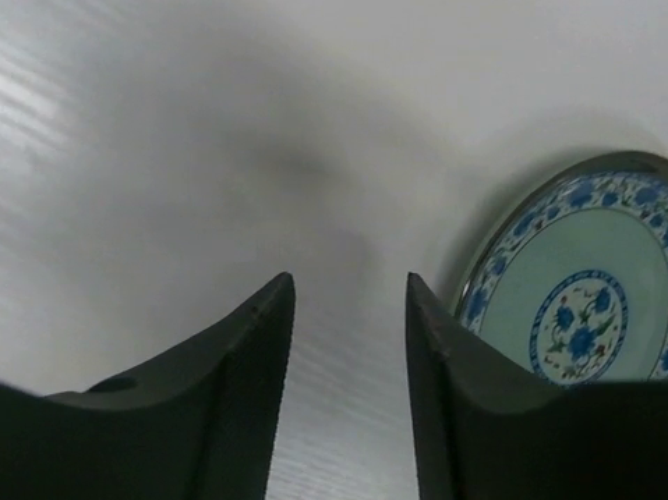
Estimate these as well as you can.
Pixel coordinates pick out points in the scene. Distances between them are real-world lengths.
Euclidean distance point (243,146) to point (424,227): 3 inches
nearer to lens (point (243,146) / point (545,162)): point (243,146)
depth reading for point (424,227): 7 inches
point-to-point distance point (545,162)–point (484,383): 6 inches
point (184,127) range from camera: 6 inches
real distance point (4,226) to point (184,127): 2 inches
